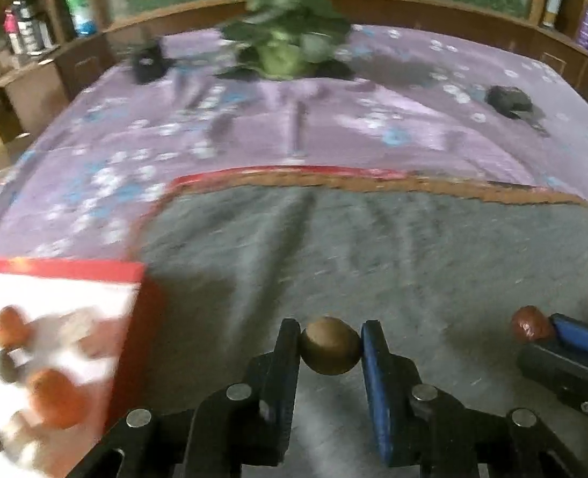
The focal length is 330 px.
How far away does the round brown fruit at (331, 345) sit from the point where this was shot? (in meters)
Relative to the camera, the round brown fruit at (331, 345) sits at a depth of 0.105 meters.
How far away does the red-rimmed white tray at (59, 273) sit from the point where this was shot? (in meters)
Relative to the camera, the red-rimmed white tray at (59, 273) sits at a depth of 0.190 meters.
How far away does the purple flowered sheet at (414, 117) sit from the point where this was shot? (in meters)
Relative to the camera, the purple flowered sheet at (414, 117) sits at a depth of 0.281 meters.
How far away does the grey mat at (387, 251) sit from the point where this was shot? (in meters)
Relative to the camera, the grey mat at (387, 251) sits at a depth of 0.201 meters.
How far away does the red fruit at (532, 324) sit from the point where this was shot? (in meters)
Relative to the camera, the red fruit at (532, 324) sits at a depth of 0.106 meters.
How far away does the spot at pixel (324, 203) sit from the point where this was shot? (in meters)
Relative to the camera, the spot at pixel (324, 203) sits at a depth of 0.227 meters.
